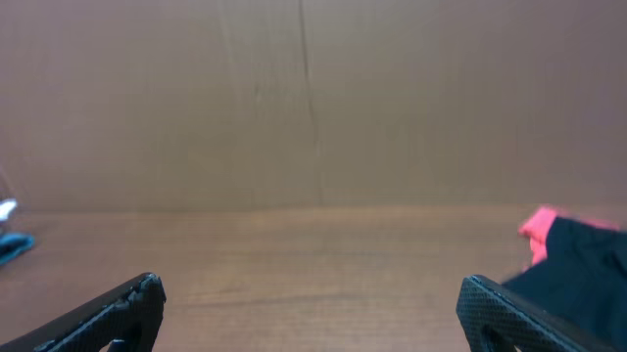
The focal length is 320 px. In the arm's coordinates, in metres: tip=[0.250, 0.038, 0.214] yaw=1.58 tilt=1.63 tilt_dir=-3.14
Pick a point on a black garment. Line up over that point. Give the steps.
Black garment: pixel (578, 259)
Where the gripper would land: below the picture
Gap right in the picture ≈ 0.308 m
Gap up in the picture ≈ 0.252 m
Picture right, in the arm's axes = (cos(yaw), sin(yaw)) = (cos(1.58), sin(1.58)) = (-0.009, 1.000)
Picture up, in the arm's axes = (-sin(yaw), cos(yaw)) = (-1.000, -0.009)
Move = gap right × picture right + gap up × picture up = 0.308 × (-0.009, 1.000) + 0.252 × (-1.000, -0.009) = (-0.255, 0.306) m
New position = tip + move = (0.250, 0.038) + (-0.255, 0.306) = (-0.005, 0.344) m
Length of the move = √((-0.255)² + 0.306²) = 0.398 m
Lined up before moving (within 0.02 m)? 0.398 ≥ 0.02, so no
